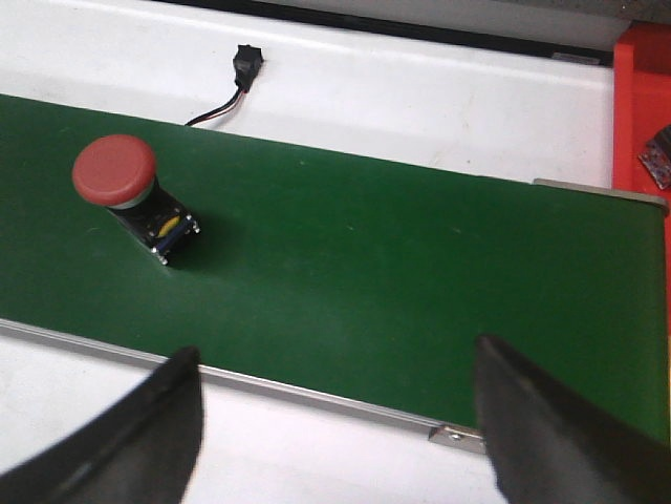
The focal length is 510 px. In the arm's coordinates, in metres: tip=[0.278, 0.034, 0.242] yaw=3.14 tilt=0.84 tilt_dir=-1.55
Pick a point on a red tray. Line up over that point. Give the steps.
Red tray: at (644, 46)
Going straight down, the gripper lands at: (356, 465)
Gap right in the picture: about 0.238 m
Gap up in the picture: about 0.293 m
Picture right, in the arm's axes = (cos(yaw), sin(yaw)) = (cos(3.14), sin(3.14)) = (-1.000, 0.002)
Picture up, in the arm's axes = (-sin(yaw), cos(yaw)) = (-0.002, -1.000)
Move = gap right * picture right + gap up * picture up = 0.238 * (-1.000, 0.002) + 0.293 * (-0.002, -1.000) = (-0.239, -0.293) m
Goal = tip + move = (0.278, 0.034) + (-0.239, -0.293) = (0.039, -0.259) m
Distance to move = sqrt((-0.239)^2 + (-0.293)^2) = 0.378 m
Lined up before moving (within 0.02 m)? 0.378 >= 0.02, so no
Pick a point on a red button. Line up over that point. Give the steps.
Red button: at (115, 167)
Going straight down, the gripper lands at: (356, 465)
Gap right in the picture: about -0.100 m
Gap up in the picture: about 0.111 m
Picture right, in the arm's axes = (cos(yaw), sin(yaw)) = (cos(3.14), sin(3.14)) = (-1.000, 0.002)
Picture up, in the arm's axes = (-sin(yaw), cos(yaw)) = (-0.002, -1.000)
Move = gap right * picture right + gap up * picture up = -0.100 * (-1.000, 0.002) + 0.111 * (-0.002, -1.000) = (0.100, -0.111) m
Goal = tip + move = (0.278, 0.034) + (0.100, -0.111) = (0.378, -0.077) m
Distance to move = sqrt(0.100^2 + (-0.111)^2) = 0.149 m
Lined up before moving (within 0.02 m)? 0.149 >= 0.02, so no
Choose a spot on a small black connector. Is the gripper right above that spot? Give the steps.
Small black connector: at (247, 60)
Going straight down, the gripper lands at: (356, 465)
Gap right in the picture: about -0.078 m
Gap up in the picture: about 0.314 m
Picture right, in the arm's axes = (cos(yaw), sin(yaw)) = (cos(3.14), sin(3.14)) = (-1.000, 0.002)
Picture up, in the arm's axes = (-sin(yaw), cos(yaw)) = (-0.002, -1.000)
Move = gap right * picture right + gap up * picture up = -0.078 * (-1.000, 0.002) + 0.314 * (-0.002, -1.000) = (0.077, -0.314) m
Goal = tip + move = (0.278, 0.034) + (0.077, -0.314) = (0.355, -0.280) m
Distance to move = sqrt(0.077^2 + (-0.314)^2) = 0.323 m
Lined up (within 0.02 m)? 0.323 >= 0.02, so no
